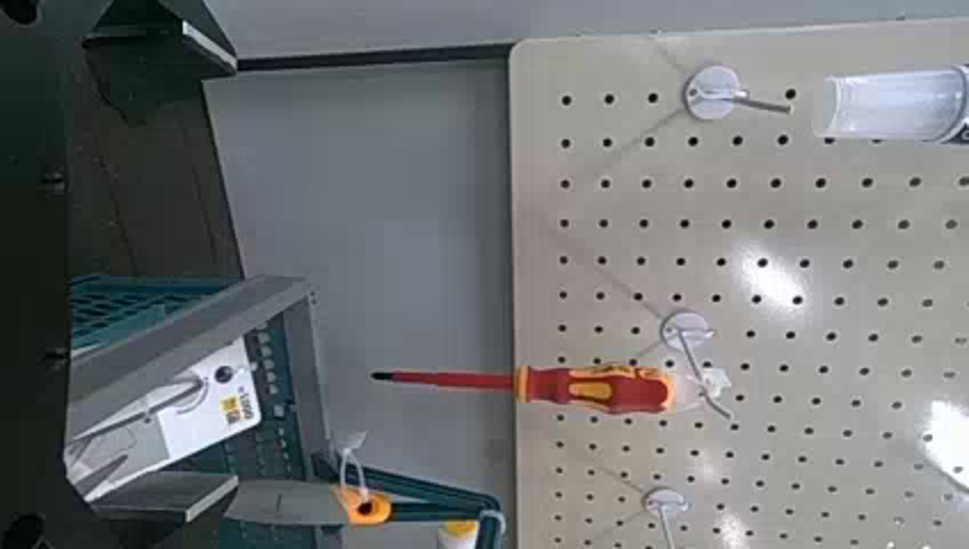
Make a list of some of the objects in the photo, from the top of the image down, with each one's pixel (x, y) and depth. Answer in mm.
- white pegboard hook: [711, 94], 323 mm
- clear plastic tube: [926, 106], 233 mm
- beige pegboard: [657, 174], 351 mm
- teal plastic crate: [106, 309], 264 mm
- white pegboard hook: [684, 330], 387 mm
- orange-handled tool: [609, 390], 314 mm
- white pegboard hook: [666, 504], 448 mm

